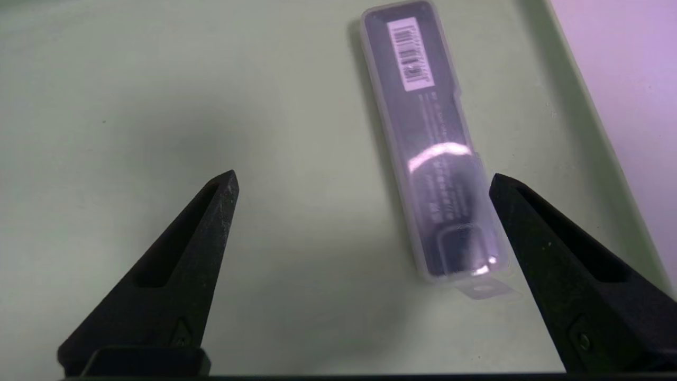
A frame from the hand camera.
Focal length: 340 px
From pixel 473,241, how far is the grey case near 431,143? (Unit: centimetres) Leave out the unit. 4.4
Say the depth of the grey case near 431,143. (Unit: centimetres) Leave out the unit. 14.6
the depth at pixel 380,37? (Unit: centimetres) Leave out the unit. 15.3
distance camera pixel 104,219
(Unit: centimetres) Leave out the unit. 15.6
Which one's nearer, pixel 308,45 or pixel 473,241? pixel 473,241
distance from camera to pixel 381,40? (Unit: centimetres) Leave out the unit. 15.3
